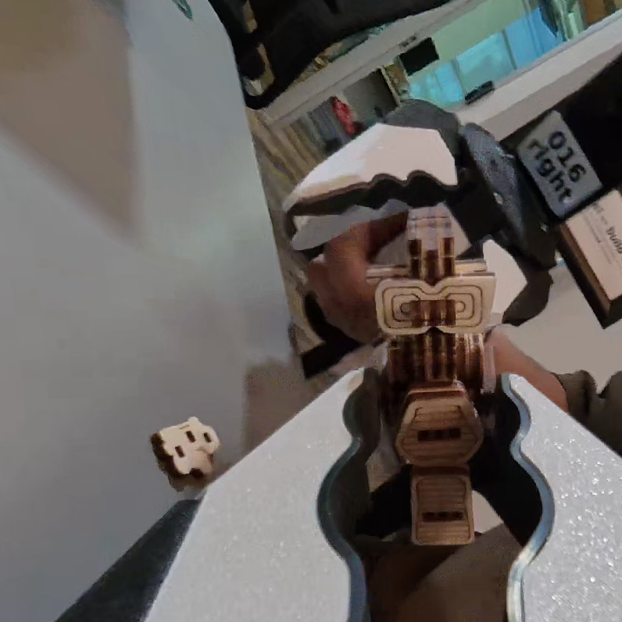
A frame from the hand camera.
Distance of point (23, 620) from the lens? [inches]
4.5 in.
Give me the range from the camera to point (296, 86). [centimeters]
407.4 cm.
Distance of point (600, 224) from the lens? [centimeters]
70.3 cm.
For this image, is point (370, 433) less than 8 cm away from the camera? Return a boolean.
False
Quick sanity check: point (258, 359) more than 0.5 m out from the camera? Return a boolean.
False
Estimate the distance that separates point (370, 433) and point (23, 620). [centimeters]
6.9 cm.
